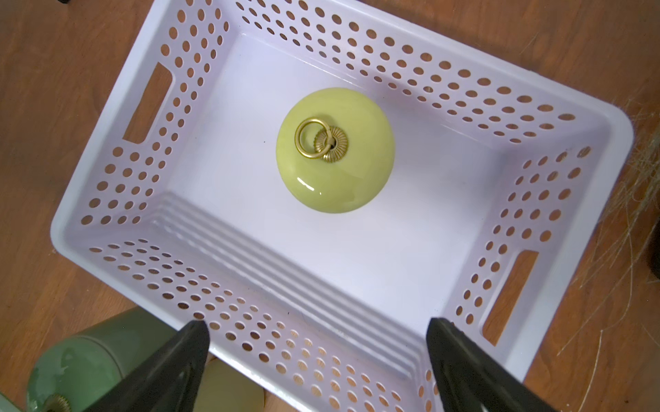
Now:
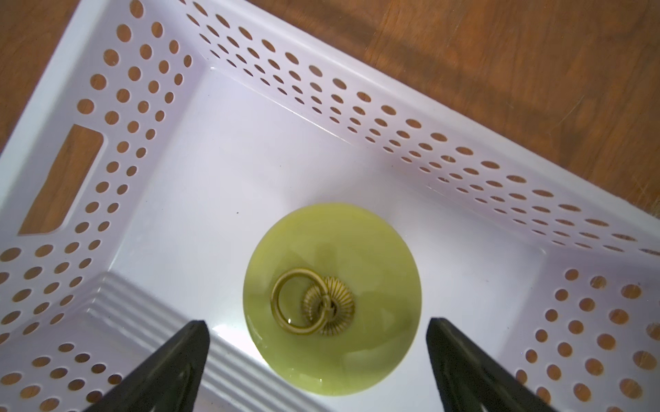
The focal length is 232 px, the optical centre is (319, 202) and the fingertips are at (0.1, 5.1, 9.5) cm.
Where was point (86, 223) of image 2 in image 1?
[158, 144]
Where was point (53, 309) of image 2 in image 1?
[135, 210]
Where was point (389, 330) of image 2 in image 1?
[368, 168]
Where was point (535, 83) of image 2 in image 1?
[497, 25]
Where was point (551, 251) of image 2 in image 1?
[514, 153]
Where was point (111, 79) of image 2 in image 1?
[180, 32]
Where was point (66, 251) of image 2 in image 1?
[146, 162]
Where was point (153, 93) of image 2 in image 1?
[203, 48]
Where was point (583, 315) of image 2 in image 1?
[531, 186]
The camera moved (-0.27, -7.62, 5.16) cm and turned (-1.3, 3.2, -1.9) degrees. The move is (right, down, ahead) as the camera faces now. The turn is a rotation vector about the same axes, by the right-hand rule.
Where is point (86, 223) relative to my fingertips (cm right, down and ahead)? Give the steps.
Match in image 1: (158, 144)
Lens distortion: small
Without the rotation = (158, 144) rotated by (1.3, -3.2, 1.9) degrees = (139, 130)
Parallax in y = 130 - 223 = -93 px
Pixels from centre = 130 - 202 = -72 px
Depth = (focal length * move down - pixels from centre * move ahead) / parallax = (232 * (-7.62) - (-72) * 5.16) / (-93) = (-1767.84 - (-371.52)) / (-93) = -1396.32 / (-93) = 15.0 cm
Right of the camera = (x - centre x) * depth / focal length = (86 - 319) * 15.0 / 232 = -15.1 cm
Down from the camera = (y - centre y) * depth / focal length = (223 - 202) * 15.0 / 232 = 1.4 cm
Offset = (right, down, depth) - fingertips = (-15.1, 1.4, 15.0) - (0.1, 5.1, 9.5) = (-15.2, -3.7, 5.5) cm
Would closing now pinch that exact spot? no
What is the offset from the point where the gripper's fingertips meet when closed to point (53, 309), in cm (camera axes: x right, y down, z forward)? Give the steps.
Match in image 1: (135, 210)
Lens distortion: small
Without the rotation = (135, 210) rotated by (1.3, -3.2, 1.9) degrees = (113, 198)
Parallax in y = 198 - 309 = -111 px
Pixels from centre = 198 - 202 = -4 px
Depth = (focal length * move down - pixels from centre * move ahead) / parallax = (232 * (-7.62) - (-4) * 5.16) / (-111) = (-1767.84 - (-20.64)) / (-111) = -1747.2 / (-111) = 15.7 cm
Right of the camera ~ -18.1 cm
Down from the camera ~ 6.9 cm
Offset = (right, down, depth) - fingertips = (-18.1, 6.9, 15.7) - (0.1, 5.1, 9.5) = (-18.2, 1.8, 6.2) cm
Would closing now pinch that exact spot? no
